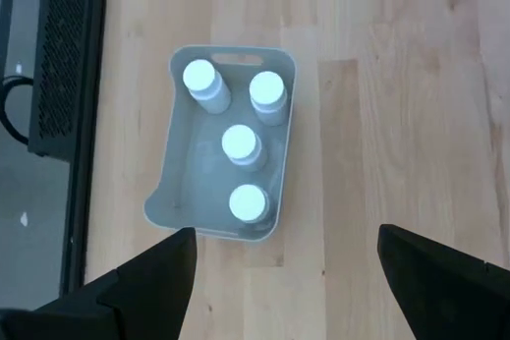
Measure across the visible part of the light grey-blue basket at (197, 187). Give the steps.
True span: about 14.1 cm
Opposite edges: (169, 130), (287, 149)
Span in pixels = sqrt((287 - 169)^2 + (149 - 130)^2) = 120 px
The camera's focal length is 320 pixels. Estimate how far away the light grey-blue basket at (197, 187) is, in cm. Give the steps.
Depth = focal length * true span / span in pixels = 320 * 14.1 / 120 = 37.6 cm
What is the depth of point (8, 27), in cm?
157.0
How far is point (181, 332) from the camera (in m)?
0.373
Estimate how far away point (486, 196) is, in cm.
34.5
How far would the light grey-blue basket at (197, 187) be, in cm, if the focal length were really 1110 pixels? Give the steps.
Depth = focal length * true span / span in pixels = 1110 * 14.1 / 120 = 130.4 cm
